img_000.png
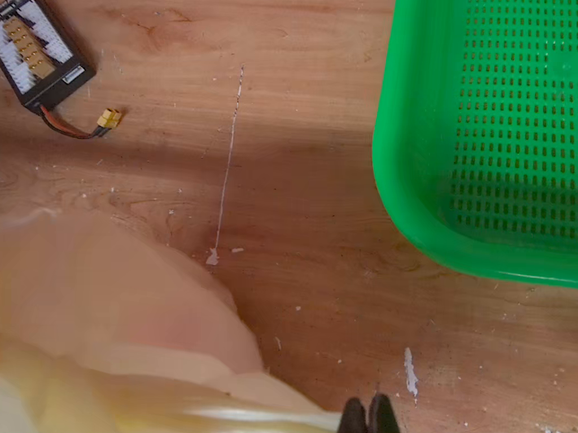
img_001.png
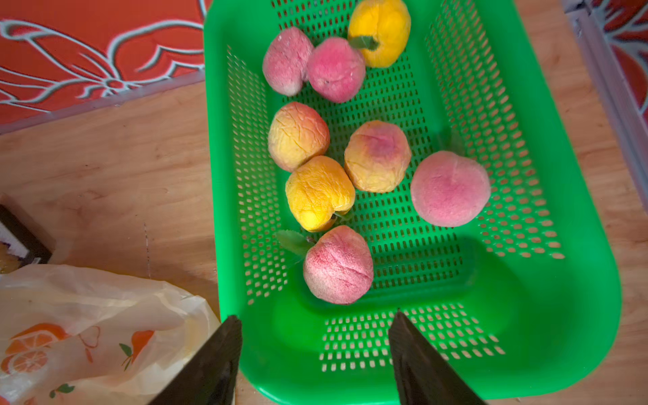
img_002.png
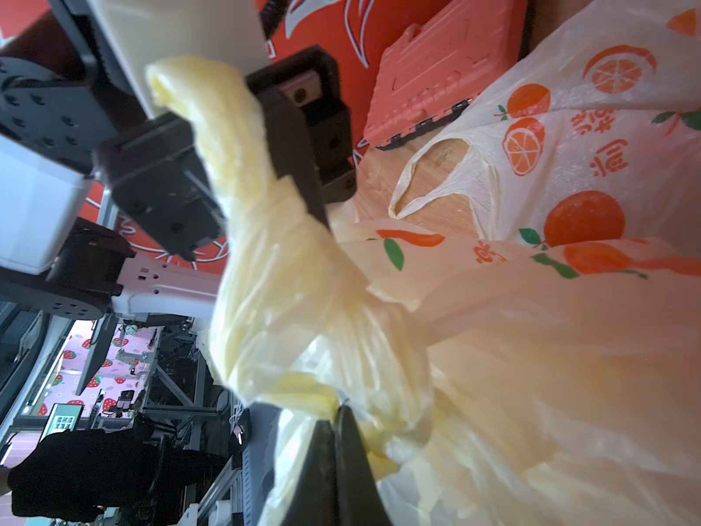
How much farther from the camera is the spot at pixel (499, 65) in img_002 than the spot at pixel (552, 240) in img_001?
7.3 in
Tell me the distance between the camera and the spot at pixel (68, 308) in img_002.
12.2 in
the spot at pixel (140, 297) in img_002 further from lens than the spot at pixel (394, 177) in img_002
No
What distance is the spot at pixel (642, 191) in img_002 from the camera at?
9.2 in
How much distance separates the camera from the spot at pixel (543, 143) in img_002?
11.8 in
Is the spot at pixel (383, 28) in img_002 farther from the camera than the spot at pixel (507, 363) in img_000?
Yes
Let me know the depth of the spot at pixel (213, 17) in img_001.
9.6 in
